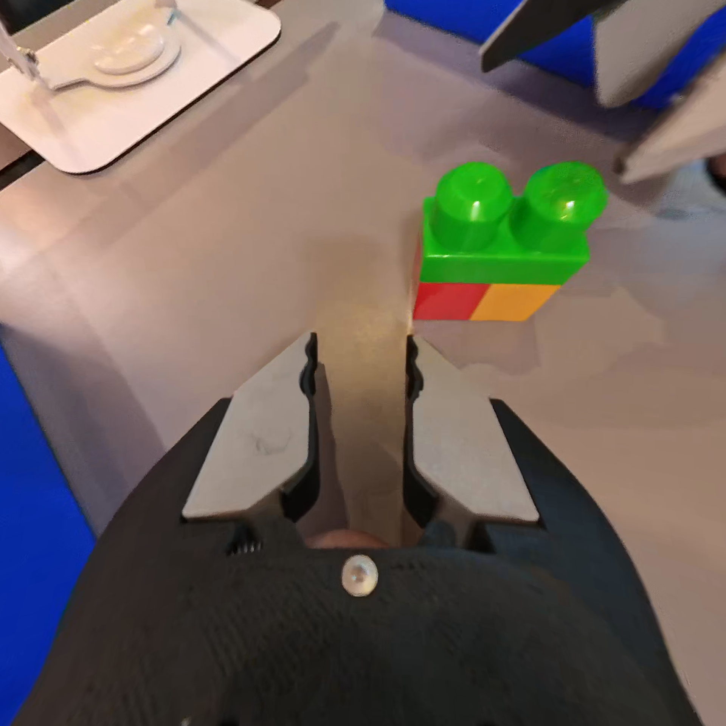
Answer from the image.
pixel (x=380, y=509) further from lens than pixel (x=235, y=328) No.
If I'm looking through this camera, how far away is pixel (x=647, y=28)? Approximately 10.8 cm.
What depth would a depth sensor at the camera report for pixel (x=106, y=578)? Approximately 5.2 cm.
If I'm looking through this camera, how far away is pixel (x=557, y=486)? Approximately 6.8 cm.
